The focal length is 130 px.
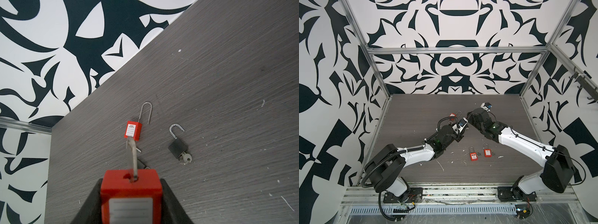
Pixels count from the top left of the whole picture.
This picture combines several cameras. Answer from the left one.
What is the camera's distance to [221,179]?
0.780 ft

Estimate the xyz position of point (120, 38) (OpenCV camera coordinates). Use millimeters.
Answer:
(-101, -231, 413)

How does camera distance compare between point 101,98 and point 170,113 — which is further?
point 101,98

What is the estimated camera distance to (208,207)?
0.235 m

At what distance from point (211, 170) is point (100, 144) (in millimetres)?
323

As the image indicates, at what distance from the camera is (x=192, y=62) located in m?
0.334

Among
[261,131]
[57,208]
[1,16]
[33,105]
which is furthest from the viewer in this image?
[33,105]

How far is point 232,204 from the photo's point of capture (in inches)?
8.79

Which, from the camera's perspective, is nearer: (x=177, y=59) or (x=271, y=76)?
(x=271, y=76)

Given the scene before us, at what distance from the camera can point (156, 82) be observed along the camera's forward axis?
14.55 inches

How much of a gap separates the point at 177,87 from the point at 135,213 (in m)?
0.291

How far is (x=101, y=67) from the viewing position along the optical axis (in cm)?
47.3

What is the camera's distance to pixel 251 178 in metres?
0.222

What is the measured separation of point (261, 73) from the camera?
259 mm

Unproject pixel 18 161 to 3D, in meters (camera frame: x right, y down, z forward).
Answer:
(-0.612, 0.219, 0.499)

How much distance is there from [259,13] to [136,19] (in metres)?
0.287

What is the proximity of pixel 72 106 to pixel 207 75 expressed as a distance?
584 mm
